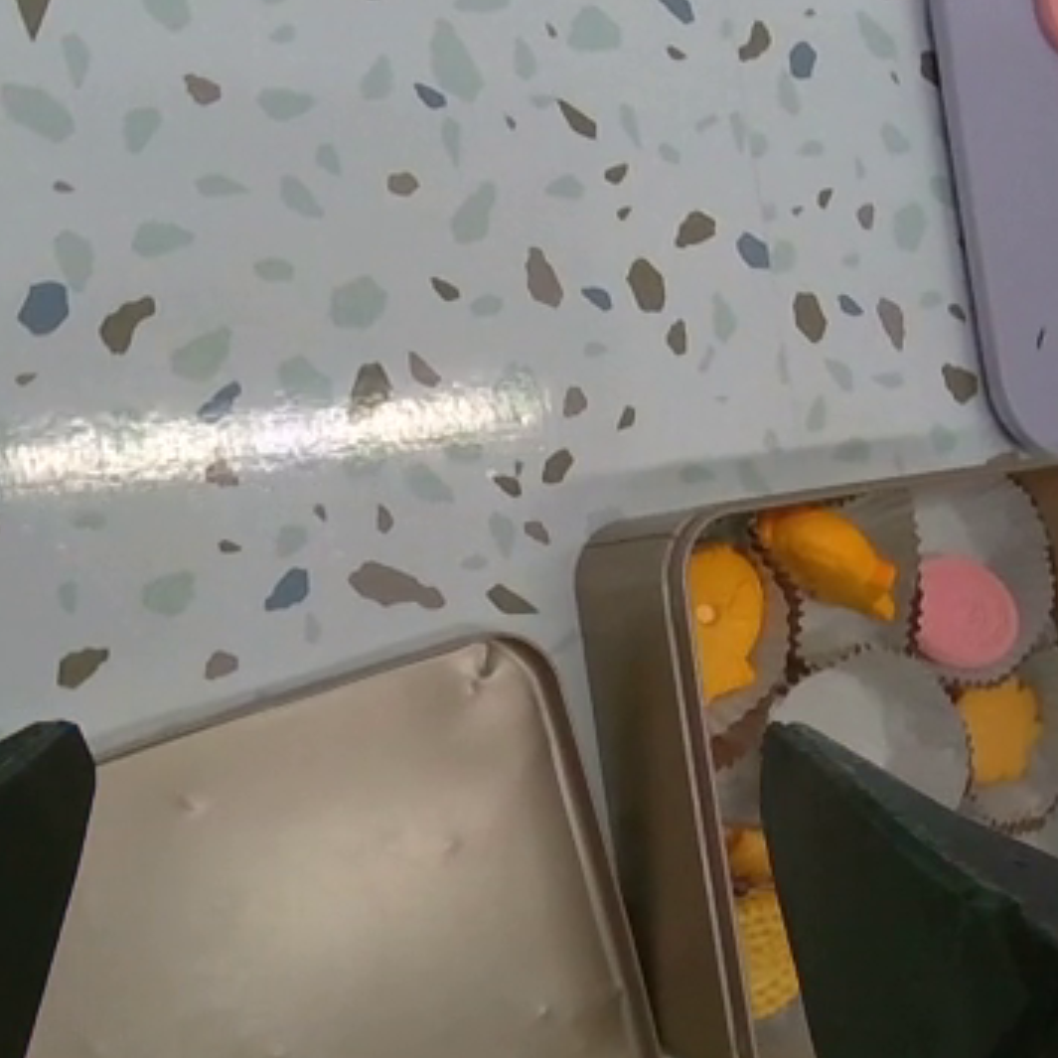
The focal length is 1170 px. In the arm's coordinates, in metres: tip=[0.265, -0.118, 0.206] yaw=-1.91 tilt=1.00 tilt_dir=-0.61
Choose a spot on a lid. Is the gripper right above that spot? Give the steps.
Lid: at (341, 1020)
Where the gripper would land: (172, 702)
Gap right in the image ≈ 0.052 m
Gap up in the image ≈ -0.093 m
Image right, in the arm's axes = (cos(yaw), sin(yaw)) = (cos(-1.91), sin(-1.91)) = (-0.333, -0.943)
Image up, in the arm's axes = (-sin(yaw), cos(yaw)) = (0.943, -0.333)
Move = gap right × image right + gap up × image up = 0.052 × (-0.333, -0.943) + (-0.093) × (0.943, -0.333) = (-0.105, -0.018) m
Target = tip + move = (0.265, -0.118) + (-0.105, -0.018) = (0.160, -0.136) m
Distance to move = √((-0.105)² + (-0.018)²) = 0.107 m
Lined up (within 0.02 m)? 0.107 ≥ 0.02, so no
